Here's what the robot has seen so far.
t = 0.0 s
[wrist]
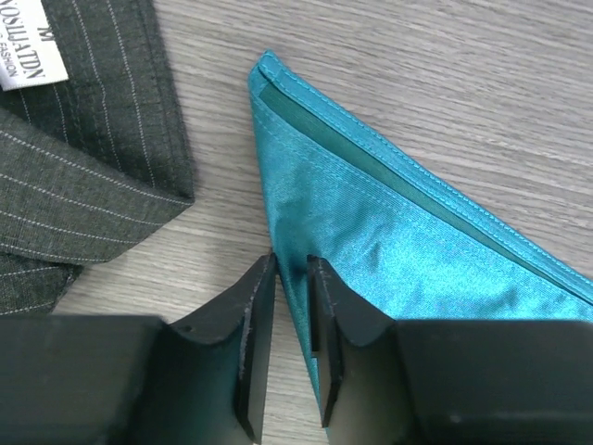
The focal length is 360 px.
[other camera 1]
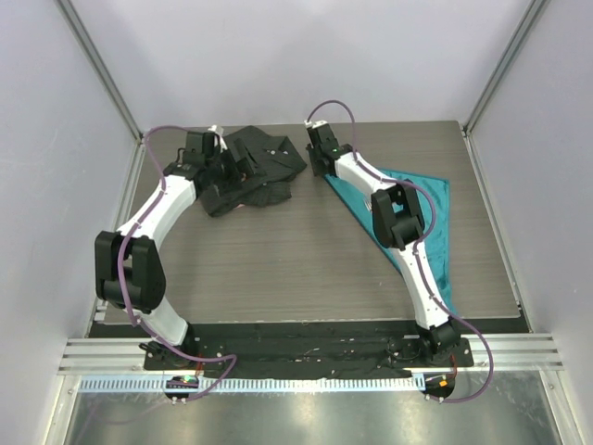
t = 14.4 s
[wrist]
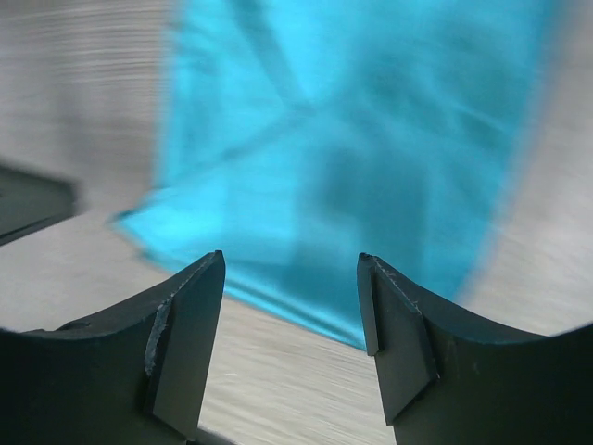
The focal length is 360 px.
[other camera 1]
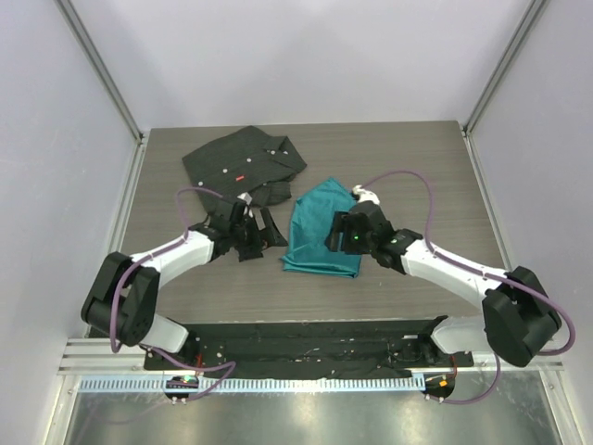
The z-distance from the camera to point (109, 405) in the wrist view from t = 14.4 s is 6 centimeters.
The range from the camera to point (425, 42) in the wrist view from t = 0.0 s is 14 centimeters.
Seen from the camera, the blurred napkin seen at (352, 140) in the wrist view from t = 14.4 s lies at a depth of 20 centimeters.
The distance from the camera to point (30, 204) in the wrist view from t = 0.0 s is 11 centimeters.
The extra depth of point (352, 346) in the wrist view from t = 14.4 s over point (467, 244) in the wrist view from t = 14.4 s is 3 centimeters.
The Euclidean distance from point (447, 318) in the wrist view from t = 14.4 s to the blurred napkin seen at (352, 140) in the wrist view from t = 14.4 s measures 14 centimeters.
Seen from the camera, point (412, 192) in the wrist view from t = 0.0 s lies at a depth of 15 centimeters.
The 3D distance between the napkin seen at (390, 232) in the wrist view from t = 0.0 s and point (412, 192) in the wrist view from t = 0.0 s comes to 2 centimeters.
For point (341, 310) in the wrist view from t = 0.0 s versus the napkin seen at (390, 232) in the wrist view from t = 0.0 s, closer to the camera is point (341, 310) in the wrist view from t = 0.0 s.
